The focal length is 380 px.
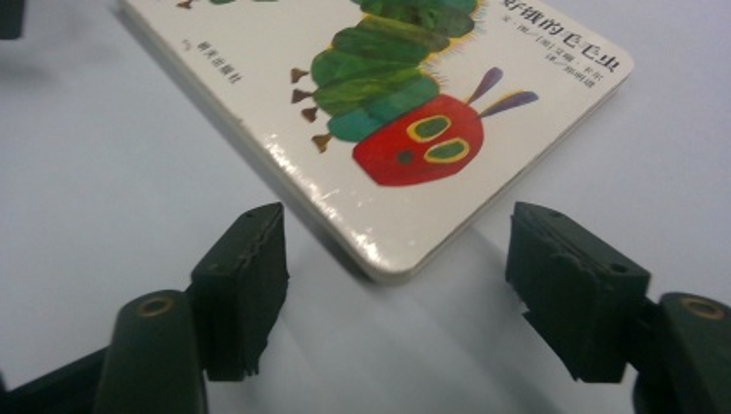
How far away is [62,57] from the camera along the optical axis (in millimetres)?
154

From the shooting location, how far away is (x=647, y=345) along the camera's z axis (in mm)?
59

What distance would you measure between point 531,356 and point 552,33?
0.12m

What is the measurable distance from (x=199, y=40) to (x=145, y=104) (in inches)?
1.24

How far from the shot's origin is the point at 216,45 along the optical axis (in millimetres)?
141

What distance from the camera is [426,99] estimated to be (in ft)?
0.42

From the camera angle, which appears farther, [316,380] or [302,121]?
[302,121]

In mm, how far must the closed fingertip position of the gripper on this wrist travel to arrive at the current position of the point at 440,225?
14

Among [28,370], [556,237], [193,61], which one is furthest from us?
[193,61]

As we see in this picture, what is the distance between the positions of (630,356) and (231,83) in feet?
0.44

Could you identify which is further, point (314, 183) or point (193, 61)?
point (193, 61)

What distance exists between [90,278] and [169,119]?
0.06 meters

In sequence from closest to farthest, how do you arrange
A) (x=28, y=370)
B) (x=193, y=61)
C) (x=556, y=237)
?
1. (x=556, y=237)
2. (x=28, y=370)
3. (x=193, y=61)

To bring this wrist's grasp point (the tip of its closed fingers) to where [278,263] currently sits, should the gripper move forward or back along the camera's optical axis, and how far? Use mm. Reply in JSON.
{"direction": "back", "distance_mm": 30}

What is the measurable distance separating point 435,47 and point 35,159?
5.79 inches

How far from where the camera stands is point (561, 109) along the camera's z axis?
0.13 m

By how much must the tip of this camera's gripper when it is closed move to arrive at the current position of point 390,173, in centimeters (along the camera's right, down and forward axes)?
(-0.1, -1.7, 0.1)

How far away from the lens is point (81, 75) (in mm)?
149

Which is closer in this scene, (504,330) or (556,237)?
(556,237)

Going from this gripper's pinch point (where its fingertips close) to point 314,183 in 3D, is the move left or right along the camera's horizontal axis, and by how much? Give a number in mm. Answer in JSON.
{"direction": "left", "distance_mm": 24}

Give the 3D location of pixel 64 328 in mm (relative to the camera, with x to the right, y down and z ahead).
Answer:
(-80, 33, 99)

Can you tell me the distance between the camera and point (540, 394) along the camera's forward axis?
3.59 inches

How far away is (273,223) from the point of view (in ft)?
0.26

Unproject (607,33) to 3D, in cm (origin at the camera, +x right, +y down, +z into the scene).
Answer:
(10.5, -7.5, 16.0)

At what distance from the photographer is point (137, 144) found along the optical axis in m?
0.13

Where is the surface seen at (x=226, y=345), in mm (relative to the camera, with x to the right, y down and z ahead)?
(-23, 24, 63)

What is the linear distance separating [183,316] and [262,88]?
9.5cm
